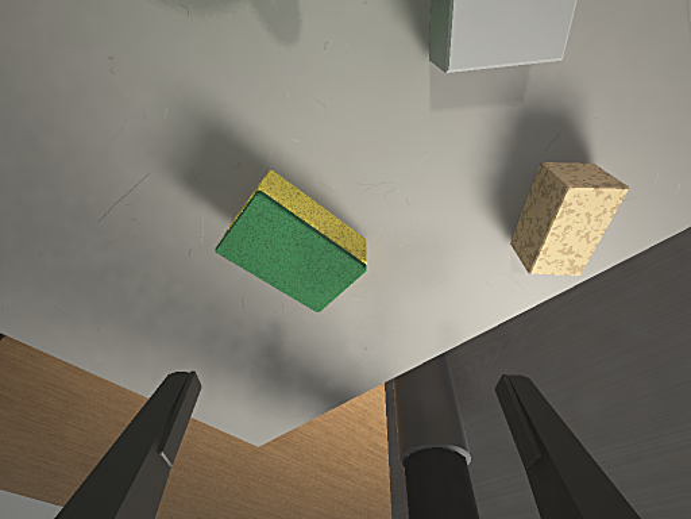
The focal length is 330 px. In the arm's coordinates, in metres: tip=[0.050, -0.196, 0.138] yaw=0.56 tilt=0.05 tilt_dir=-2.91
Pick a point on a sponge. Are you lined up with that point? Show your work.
Sponge: pixel (294, 243)
Where the gripper would land: (356, 201)
Gap right in the image ≈ -0.038 m
Gap up in the image ≈ -0.012 m
Image right, in the arm's axes = (cos(yaw), sin(yaw)) = (cos(0.56), sin(0.56)) = (0.847, 0.531)
Image up, in the arm's axes = (-sin(yaw), cos(yaw)) = (-0.531, 0.847)
Move = gap right · image right + gap up · image up = -0.038 · (0.847, 0.531) + (-0.012) · (-0.531, 0.847) = (-0.026, -0.030) m
Goal = tip + move = (0.050, -0.196) + (-0.026, -0.030) = (0.024, -0.226) m
Distance to move = √((-0.026)² + (-0.030)²) = 0.040 m
Lined up (within 0.02 m)? 0.040 ≥ 0.02, so no
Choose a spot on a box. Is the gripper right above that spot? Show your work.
Box: pixel (566, 216)
Where the gripper would land: (356, 201)
Gap right in the image ≈ 0.121 m
Gap up in the image ≈ 0.013 m, after correcting for the viewing angle (in raw pixels, the point is below the landing spot)
Image right, in the arm's axes = (cos(yaw), sin(yaw)) = (cos(0.56), sin(0.56)) = (0.847, 0.531)
Image up, in the arm's axes = (-sin(yaw), cos(yaw)) = (-0.531, 0.847)
Move = gap right · image right + gap up · image up = 0.121 · (0.847, 0.531) + 0.013 · (-0.531, 0.847) = (0.096, 0.075) m
Goal = tip + move = (0.050, -0.196) + (0.096, 0.075) = (0.146, -0.121) m
Distance to move = √(0.096² + 0.075²) = 0.122 m
Lined up (within 0.02 m)? 0.122 ≥ 0.02, so no
